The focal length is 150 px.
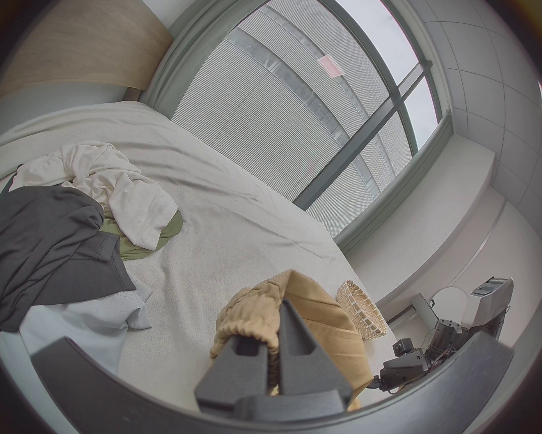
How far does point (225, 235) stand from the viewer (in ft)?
1.283

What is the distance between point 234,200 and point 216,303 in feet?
1.307

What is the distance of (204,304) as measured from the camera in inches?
8.59

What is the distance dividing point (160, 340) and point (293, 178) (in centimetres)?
141.5

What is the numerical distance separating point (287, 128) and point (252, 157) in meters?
0.376

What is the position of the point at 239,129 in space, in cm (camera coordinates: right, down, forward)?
(-23.4, -66.4, 103.3)

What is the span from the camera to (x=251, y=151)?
1155mm

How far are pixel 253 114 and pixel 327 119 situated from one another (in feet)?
2.145

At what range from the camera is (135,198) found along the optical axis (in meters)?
0.217

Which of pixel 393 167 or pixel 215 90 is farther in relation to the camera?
pixel 393 167

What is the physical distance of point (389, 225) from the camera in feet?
5.428

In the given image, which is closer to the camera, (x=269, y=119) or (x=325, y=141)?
(x=269, y=119)

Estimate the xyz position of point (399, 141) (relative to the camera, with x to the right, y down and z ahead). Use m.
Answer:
(1.458, -0.864, 1.282)

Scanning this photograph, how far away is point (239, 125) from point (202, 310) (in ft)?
3.850

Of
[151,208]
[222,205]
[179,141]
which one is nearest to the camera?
[151,208]

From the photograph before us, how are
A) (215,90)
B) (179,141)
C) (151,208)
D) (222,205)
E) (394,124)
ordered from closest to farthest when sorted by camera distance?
(151,208) → (222,205) → (179,141) → (215,90) → (394,124)

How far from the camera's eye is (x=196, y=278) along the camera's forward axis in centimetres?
24.5

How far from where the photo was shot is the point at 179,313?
0.581ft

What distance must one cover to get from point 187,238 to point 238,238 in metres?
0.151

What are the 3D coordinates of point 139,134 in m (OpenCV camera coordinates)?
(-0.487, -0.307, 0.400)

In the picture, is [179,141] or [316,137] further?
[316,137]

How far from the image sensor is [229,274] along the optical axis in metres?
0.303

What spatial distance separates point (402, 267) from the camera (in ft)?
4.475
